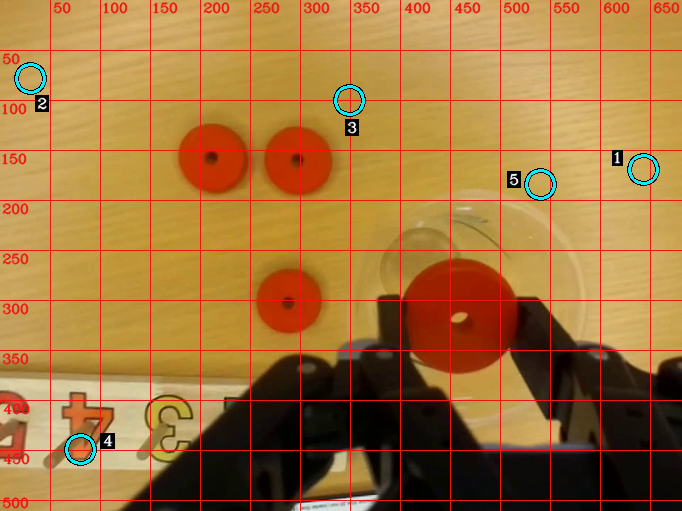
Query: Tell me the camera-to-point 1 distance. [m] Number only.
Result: 0.294
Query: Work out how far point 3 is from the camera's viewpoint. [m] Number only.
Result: 0.288
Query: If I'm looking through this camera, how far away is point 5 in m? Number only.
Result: 0.295
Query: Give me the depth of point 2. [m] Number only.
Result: 0.285
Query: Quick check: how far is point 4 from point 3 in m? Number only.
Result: 0.251
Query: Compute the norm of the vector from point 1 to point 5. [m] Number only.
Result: 0.061
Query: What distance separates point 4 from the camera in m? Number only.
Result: 0.306
